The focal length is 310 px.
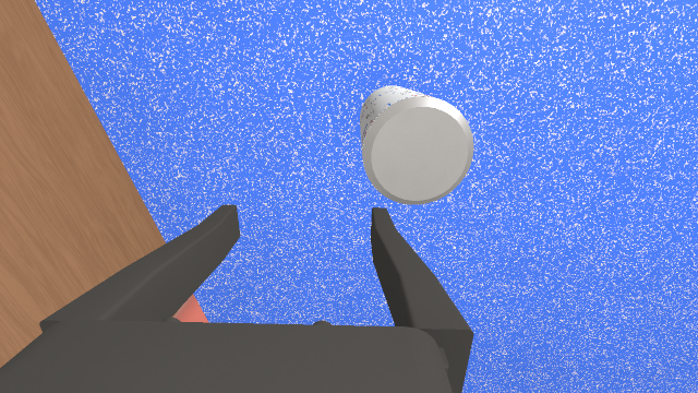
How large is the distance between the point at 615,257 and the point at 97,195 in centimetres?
75.3

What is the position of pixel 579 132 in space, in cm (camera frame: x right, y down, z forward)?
(20.1, -5.6, 27.2)

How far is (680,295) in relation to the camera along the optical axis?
1.089 feet

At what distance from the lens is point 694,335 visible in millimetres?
352

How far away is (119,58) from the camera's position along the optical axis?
0.26m

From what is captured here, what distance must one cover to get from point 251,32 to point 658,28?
317 mm

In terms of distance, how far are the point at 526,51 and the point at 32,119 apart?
66.0 centimetres

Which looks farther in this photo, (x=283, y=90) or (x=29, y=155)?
(x=29, y=155)

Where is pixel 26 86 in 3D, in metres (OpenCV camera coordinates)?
(-0.491, -0.167, 0.476)

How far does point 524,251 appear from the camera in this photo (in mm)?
317

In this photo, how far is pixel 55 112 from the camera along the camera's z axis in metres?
0.51

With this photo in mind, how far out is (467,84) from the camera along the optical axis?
0.26 m

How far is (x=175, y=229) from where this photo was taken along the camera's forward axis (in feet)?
1.04

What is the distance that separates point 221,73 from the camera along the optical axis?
26.1cm

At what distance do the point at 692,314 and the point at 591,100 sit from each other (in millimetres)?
282

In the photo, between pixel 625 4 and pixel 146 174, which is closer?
pixel 625 4

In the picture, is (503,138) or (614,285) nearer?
(503,138)

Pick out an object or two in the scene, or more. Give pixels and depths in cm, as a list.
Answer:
- can (413, 145): 14.4 cm
